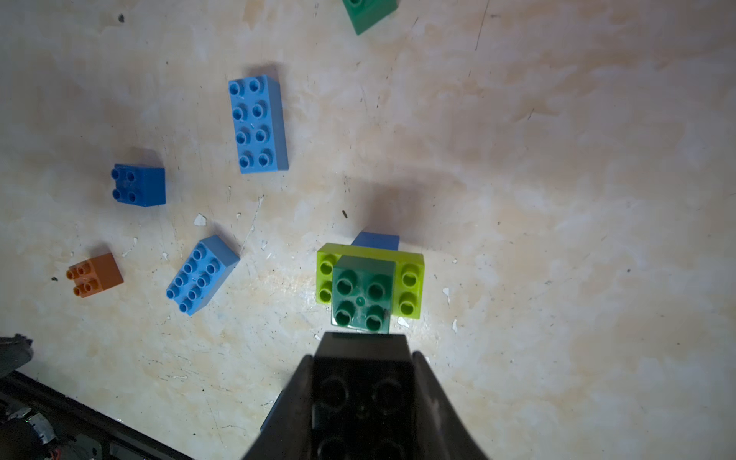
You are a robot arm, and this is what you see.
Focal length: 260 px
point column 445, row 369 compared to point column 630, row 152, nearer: Point column 630, row 152
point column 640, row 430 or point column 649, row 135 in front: Point column 649, row 135
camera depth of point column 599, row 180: 172 millimetres
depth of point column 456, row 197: 191 millimetres
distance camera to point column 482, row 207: 189 millimetres
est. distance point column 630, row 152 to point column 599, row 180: 22 millimetres
